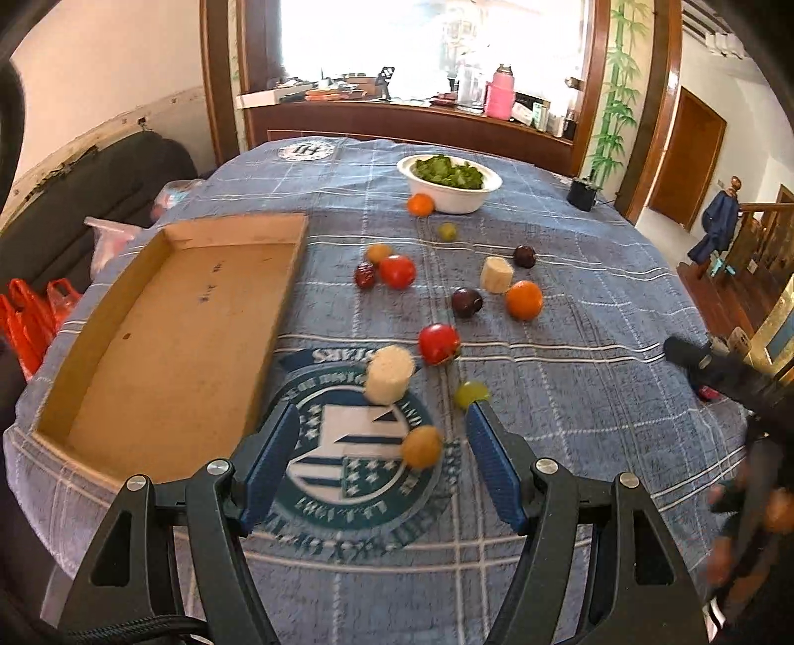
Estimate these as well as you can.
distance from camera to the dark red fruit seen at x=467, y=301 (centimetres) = 26
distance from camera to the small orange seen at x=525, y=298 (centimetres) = 25
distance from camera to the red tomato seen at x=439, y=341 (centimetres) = 22
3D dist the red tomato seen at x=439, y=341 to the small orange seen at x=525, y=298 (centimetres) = 10
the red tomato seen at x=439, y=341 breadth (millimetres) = 31
